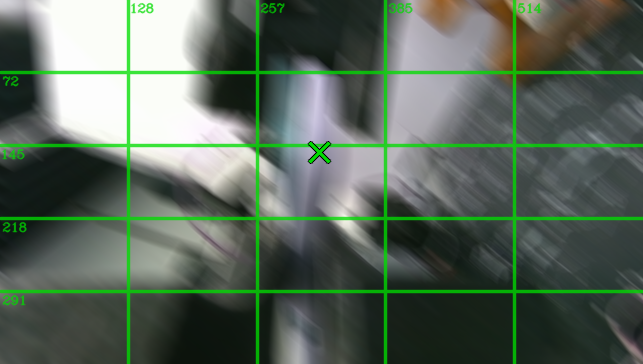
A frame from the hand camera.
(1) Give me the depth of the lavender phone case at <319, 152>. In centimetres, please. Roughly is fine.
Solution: 10 cm
